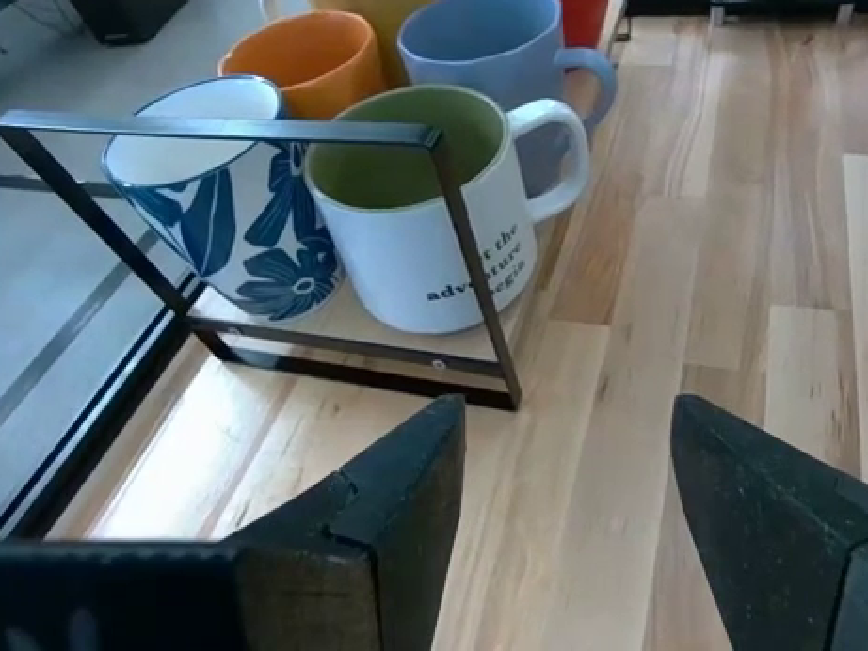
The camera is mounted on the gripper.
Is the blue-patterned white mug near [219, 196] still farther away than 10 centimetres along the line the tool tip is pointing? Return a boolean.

true

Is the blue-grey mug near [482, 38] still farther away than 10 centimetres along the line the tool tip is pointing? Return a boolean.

true

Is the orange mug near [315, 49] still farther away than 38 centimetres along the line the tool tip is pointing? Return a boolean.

false

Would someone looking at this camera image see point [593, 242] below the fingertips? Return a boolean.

false

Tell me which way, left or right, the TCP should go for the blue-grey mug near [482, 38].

left

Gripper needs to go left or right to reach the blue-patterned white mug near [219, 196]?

left

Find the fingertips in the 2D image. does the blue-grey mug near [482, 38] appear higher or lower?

higher

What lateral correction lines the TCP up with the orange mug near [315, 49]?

13.4 centimetres to the left

